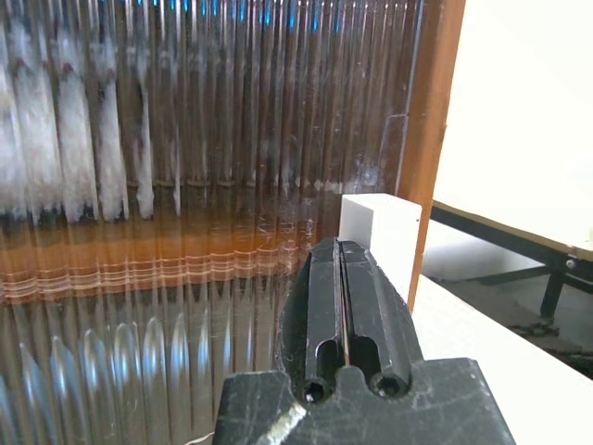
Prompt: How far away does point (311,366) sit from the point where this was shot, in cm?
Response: 6.6

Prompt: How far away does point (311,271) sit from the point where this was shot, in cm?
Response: 9.0

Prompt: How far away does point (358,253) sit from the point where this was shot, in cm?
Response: 9.7

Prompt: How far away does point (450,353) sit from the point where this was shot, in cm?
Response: 32.4

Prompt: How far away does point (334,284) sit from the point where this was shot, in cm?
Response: 8.3

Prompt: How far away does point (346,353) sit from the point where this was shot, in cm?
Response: 7.2

